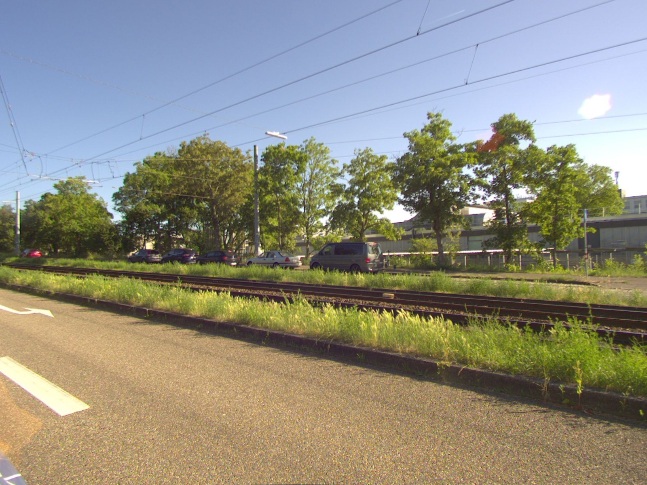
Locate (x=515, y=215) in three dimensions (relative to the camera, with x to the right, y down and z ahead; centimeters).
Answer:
(1255, -174, 2724)

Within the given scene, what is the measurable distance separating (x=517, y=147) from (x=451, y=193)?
15.0ft

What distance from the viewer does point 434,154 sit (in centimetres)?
2651

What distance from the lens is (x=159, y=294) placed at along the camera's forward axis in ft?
31.2

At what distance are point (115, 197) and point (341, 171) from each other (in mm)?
27978

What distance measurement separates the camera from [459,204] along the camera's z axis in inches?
995

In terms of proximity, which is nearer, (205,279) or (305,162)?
(205,279)

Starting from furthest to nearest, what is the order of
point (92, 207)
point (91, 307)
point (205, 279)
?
point (92, 207) → point (205, 279) → point (91, 307)

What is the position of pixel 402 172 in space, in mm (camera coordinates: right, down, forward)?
(5440, -4696, 28088)

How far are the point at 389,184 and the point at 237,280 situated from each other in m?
17.9

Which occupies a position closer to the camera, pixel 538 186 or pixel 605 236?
pixel 538 186

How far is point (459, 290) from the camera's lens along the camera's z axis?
13.0 m

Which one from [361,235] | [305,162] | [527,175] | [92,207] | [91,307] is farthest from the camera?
[92,207]

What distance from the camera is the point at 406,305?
1074 centimetres

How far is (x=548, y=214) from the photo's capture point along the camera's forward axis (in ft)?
85.6

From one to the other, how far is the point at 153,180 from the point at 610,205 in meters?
81.7

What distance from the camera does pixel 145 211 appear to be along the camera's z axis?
149ft

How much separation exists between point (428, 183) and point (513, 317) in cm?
1739

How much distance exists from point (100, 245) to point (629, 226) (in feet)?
218

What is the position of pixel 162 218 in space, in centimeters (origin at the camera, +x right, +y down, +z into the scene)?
(-1978, -287, 4846)

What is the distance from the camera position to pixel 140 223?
55.7 meters

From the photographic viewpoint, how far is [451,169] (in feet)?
86.1

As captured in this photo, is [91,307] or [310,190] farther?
[310,190]
